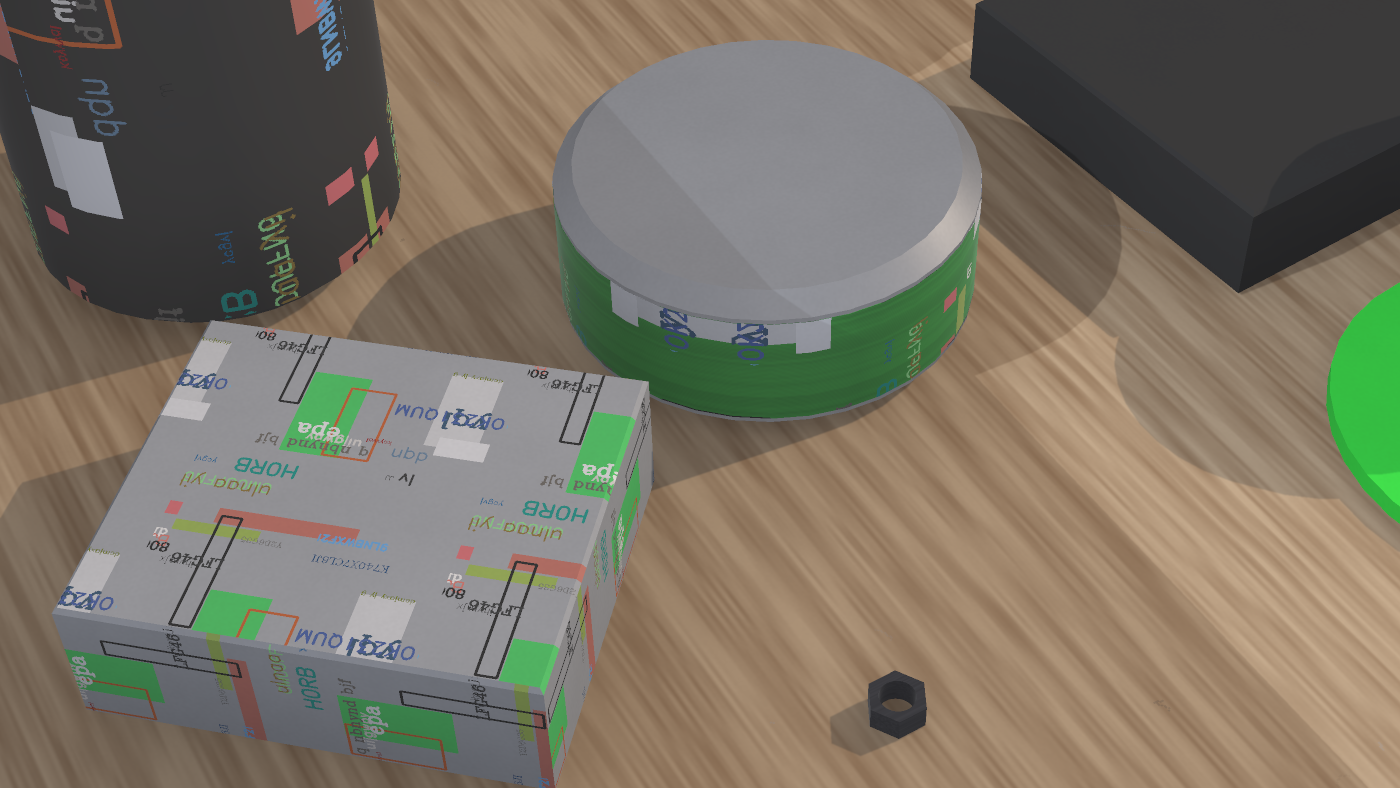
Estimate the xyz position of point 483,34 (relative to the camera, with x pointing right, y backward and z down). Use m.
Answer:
(-0.051, -0.530, -0.085)

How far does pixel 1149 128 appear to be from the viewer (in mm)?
464

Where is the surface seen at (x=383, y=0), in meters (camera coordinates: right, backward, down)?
(-0.076, -0.540, -0.095)

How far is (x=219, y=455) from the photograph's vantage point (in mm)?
396

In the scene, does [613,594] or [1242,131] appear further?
[1242,131]

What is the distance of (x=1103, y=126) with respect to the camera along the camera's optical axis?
475 millimetres

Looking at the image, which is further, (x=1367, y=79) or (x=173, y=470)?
(x=1367, y=79)

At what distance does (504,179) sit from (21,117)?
108 millimetres

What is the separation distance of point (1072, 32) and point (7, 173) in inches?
9.35

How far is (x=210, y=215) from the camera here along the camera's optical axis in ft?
1.43

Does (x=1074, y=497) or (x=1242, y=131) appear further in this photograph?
(x=1242, y=131)

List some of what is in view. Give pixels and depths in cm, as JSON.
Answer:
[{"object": "nut", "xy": [897, 690], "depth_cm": 38.8}, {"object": "can", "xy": [767, 229], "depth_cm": 42.5}]

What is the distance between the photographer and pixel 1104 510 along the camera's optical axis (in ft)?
1.38

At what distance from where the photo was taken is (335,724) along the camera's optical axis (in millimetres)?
378

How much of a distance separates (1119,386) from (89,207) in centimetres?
20.5

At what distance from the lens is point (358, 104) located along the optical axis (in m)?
0.45

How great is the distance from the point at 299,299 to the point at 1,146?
91mm

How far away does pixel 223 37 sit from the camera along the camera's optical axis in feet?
1.34
